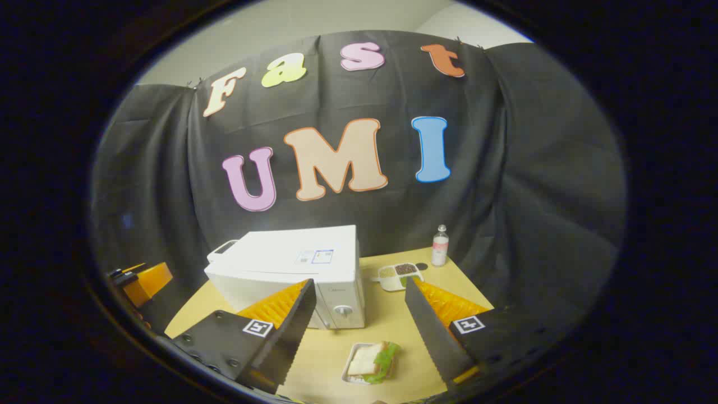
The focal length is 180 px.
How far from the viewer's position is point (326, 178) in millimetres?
662

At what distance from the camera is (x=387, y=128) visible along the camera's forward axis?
0.60 m

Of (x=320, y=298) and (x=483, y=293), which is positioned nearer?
(x=320, y=298)

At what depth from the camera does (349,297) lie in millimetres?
334

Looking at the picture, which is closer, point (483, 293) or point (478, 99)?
point (478, 99)

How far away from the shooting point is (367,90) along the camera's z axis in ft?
1.81

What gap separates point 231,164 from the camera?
61.8 cm

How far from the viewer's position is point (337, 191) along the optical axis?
681 mm

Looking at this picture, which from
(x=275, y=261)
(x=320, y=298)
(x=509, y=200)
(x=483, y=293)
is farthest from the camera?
(x=483, y=293)

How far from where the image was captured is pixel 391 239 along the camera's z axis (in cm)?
75.5

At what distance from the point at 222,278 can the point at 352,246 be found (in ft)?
1.19

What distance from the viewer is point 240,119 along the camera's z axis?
558 mm

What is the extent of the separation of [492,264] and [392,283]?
2.036 feet

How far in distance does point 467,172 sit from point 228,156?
103.4 centimetres

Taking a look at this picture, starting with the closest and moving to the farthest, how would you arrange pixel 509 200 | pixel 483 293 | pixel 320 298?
pixel 320 298
pixel 509 200
pixel 483 293

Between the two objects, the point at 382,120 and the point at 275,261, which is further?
the point at 382,120

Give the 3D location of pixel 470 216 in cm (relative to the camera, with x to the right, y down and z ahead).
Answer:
(52.2, 4.9, 72.9)

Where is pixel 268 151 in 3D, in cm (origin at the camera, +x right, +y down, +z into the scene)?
(-36.0, -24.7, 61.5)

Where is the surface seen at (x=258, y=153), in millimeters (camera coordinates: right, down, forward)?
(-409, -245, 615)

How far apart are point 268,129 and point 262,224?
0.46m

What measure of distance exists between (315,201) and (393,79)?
2.133 ft

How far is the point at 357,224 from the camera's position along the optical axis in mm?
728

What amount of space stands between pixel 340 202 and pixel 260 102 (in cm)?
60.4
